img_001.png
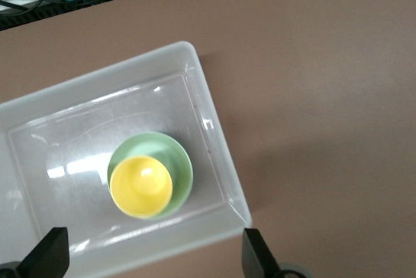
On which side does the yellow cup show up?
left

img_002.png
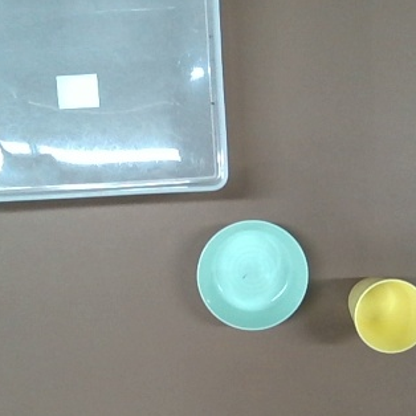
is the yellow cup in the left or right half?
right

